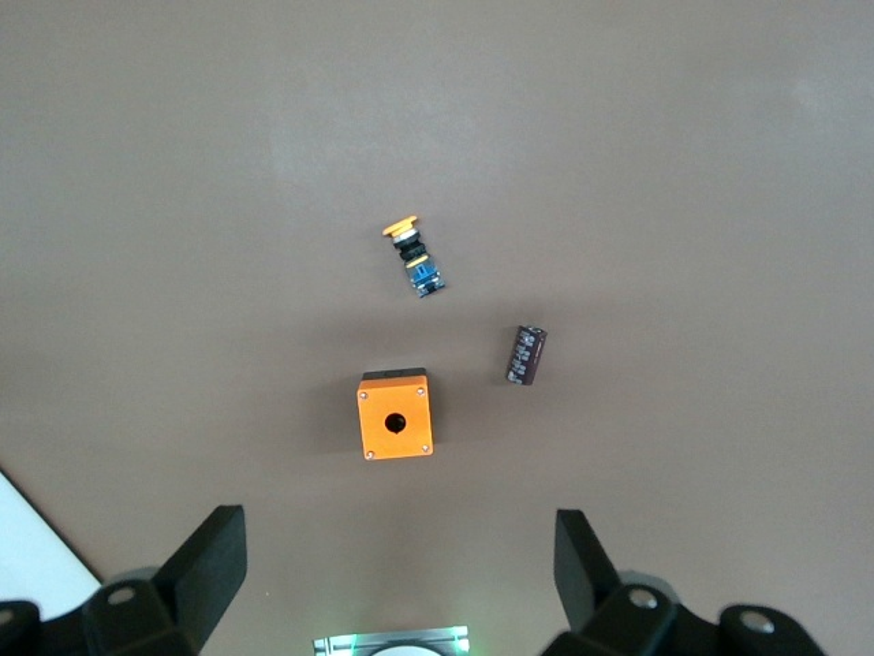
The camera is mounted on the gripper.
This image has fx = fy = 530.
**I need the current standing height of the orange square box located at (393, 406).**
6.2cm

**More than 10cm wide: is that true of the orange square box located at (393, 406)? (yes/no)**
No

